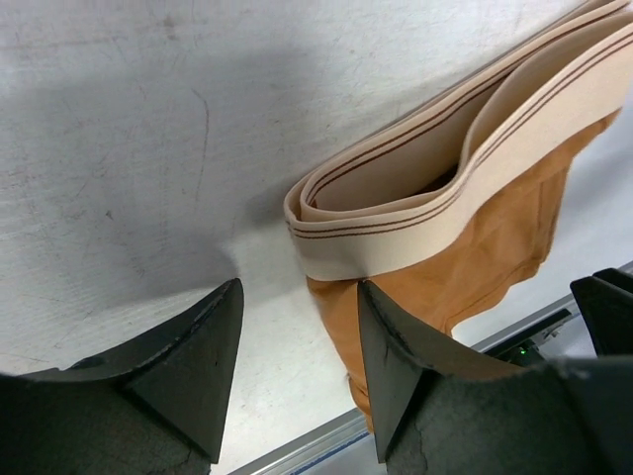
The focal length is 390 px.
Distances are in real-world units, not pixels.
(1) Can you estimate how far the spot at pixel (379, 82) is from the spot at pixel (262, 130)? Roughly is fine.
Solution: 4 centimetres
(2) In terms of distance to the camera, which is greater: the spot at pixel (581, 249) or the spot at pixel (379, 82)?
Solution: The spot at pixel (581, 249)
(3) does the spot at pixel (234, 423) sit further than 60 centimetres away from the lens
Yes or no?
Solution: No
